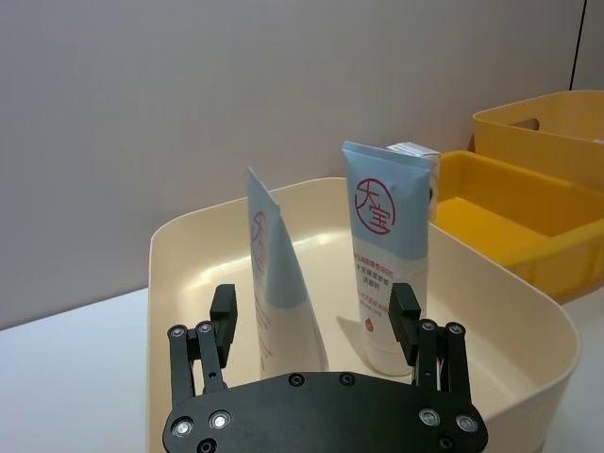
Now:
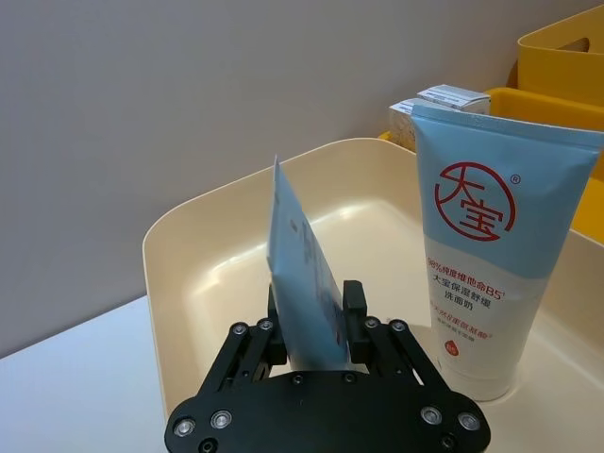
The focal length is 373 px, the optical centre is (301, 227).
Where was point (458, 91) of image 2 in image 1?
[418, 147]
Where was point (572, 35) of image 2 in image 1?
[522, 115]
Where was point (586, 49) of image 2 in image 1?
[536, 128]
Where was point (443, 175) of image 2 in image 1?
[358, 188]
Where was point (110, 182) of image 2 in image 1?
[134, 190]
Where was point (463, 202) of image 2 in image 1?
[370, 206]
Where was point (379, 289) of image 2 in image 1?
[336, 296]
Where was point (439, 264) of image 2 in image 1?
[359, 255]
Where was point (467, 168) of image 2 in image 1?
[370, 182]
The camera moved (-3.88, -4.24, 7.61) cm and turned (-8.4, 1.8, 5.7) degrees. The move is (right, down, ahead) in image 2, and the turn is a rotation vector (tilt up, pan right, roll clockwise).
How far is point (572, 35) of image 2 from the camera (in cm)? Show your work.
In image 1: (522, 115)
Lens distortion: small
Corrected for the turn = (522, 115) rotated by (8.4, -1.8, -5.7) degrees = (504, 33)
Parallax in x = 504 - 572 = -68 px
Pixels from centre = 504 - 301 = 203 px
Depth = (focal length × move right - pixels from centre × move ahead) / parallax = (373 × (-3.88) - 203 × 7.61) / (-68) = (-1447.24 - 1544.83) / (-68) = -2992.07 / (-68) = 44.0 cm
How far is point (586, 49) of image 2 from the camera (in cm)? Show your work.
In image 1: (536, 128)
Lens distortion: small
Corrected for the turn = (536, 128) rotated by (8.4, -1.8, -5.7) degrees = (518, 46)
Parallax in x = 518 - 586 = -68 px
Pixels from centre = 518 - 301 = 217 px
Depth = (focal length × move right - pixels from centre × move ahead) / parallax = (373 × (-3.88) - 217 × 7.61) / (-68) = (-1447.24 - 1651.37) / (-68) = -3098.61 / (-68) = 45.6 cm
